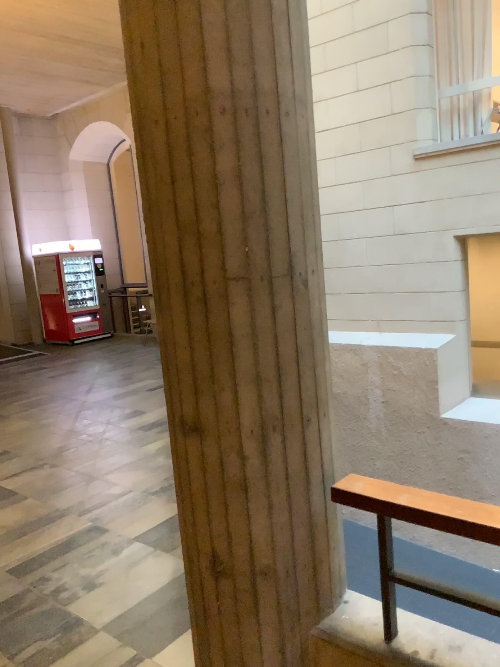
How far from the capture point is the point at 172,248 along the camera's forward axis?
159 centimetres

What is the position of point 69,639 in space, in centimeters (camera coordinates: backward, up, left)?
(-248, -131, 77)

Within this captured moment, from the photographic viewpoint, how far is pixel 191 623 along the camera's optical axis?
1.85m

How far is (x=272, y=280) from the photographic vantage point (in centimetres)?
157

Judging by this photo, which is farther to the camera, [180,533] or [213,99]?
[180,533]

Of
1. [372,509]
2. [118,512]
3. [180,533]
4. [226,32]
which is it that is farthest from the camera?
[118,512]

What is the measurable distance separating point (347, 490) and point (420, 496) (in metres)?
0.21

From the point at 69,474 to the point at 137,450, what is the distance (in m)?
0.62

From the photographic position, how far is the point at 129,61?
1595 mm

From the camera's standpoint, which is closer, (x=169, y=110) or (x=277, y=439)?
(x=169, y=110)

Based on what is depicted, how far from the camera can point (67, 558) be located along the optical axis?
3.16 meters

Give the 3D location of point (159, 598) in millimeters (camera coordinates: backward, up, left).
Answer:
(-2718, -1250, 429)

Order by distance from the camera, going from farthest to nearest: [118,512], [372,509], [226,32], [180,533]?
1. [118,512]
2. [180,533]
3. [372,509]
4. [226,32]

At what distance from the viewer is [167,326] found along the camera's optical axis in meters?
1.68

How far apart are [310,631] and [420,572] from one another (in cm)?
38

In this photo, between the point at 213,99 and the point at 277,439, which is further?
the point at 277,439

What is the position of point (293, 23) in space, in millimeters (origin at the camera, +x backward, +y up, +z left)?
(-1570, 857, -122)

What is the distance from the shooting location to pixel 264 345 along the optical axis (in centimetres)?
158

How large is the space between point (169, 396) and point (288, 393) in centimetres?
37

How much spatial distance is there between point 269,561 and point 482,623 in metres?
0.63

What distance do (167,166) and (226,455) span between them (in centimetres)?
82

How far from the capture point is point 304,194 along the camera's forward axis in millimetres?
1577

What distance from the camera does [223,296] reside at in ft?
5.10
